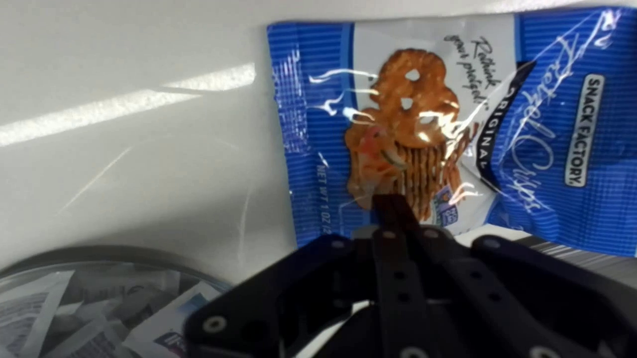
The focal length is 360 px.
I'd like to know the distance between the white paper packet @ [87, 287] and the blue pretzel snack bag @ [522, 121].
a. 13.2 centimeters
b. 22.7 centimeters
b.
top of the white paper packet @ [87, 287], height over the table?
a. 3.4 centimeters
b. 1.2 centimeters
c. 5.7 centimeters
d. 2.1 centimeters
a.
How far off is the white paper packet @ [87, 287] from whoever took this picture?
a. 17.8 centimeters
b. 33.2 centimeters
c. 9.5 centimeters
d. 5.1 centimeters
a.
